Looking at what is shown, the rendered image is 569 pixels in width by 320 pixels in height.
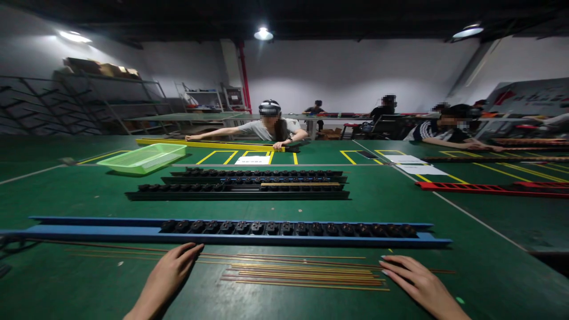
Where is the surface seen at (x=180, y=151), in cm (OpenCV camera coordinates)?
(-76.8, -7.0, 99.8)

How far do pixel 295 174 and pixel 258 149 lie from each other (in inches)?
21.59

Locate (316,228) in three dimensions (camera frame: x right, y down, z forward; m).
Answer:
(0.080, 0.257, 0.385)

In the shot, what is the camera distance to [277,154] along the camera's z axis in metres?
1.089

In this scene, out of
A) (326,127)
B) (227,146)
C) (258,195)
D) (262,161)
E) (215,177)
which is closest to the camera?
(258,195)

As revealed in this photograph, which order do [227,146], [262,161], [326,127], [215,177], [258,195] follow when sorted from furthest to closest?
[326,127], [227,146], [262,161], [215,177], [258,195]

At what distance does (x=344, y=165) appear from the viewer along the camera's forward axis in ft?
2.914

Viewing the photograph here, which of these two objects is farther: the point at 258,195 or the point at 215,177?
the point at 215,177

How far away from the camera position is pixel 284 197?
0.559m

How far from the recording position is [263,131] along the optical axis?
1401mm

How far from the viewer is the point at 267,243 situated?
1.242 ft

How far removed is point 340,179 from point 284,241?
0.433 metres

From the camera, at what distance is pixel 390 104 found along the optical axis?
338.8 centimetres

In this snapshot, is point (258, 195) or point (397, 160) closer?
point (258, 195)

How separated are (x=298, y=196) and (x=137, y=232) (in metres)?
0.506

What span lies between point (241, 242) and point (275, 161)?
65.6 cm

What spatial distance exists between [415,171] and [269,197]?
2.961 feet

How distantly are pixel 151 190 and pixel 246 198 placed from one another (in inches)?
16.00

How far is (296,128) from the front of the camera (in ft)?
4.339

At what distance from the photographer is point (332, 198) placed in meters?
0.566

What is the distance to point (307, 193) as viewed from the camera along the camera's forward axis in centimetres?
56.4

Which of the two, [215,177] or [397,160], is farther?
[397,160]

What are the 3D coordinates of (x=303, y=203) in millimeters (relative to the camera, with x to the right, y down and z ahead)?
(65, 235, 559)
